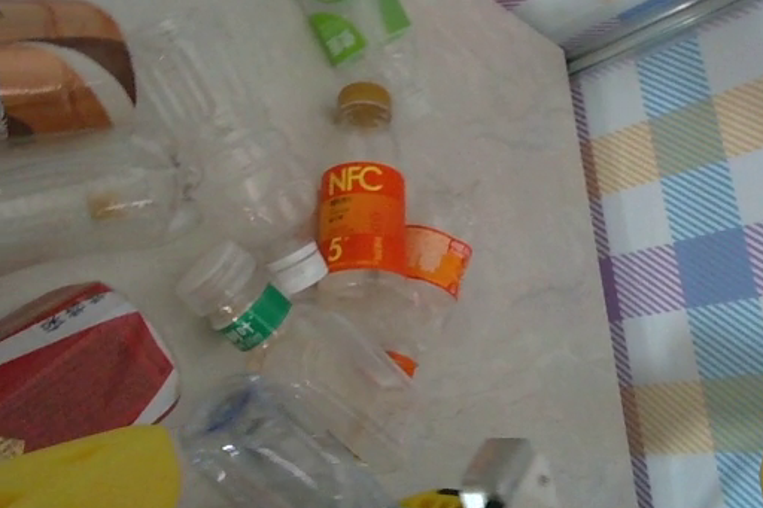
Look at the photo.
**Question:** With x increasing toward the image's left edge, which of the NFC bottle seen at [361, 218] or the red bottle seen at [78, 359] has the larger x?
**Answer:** The red bottle

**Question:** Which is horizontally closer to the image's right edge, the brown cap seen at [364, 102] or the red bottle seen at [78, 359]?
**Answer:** The brown cap

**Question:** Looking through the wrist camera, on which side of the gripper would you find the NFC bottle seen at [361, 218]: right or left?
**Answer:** Left

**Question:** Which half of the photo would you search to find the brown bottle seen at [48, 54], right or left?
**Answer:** Left

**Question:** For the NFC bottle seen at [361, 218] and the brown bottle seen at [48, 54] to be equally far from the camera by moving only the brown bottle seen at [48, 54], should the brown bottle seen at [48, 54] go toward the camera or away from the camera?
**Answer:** Away from the camera

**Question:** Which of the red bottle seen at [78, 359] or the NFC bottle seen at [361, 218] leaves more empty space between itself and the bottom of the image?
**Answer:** The NFC bottle

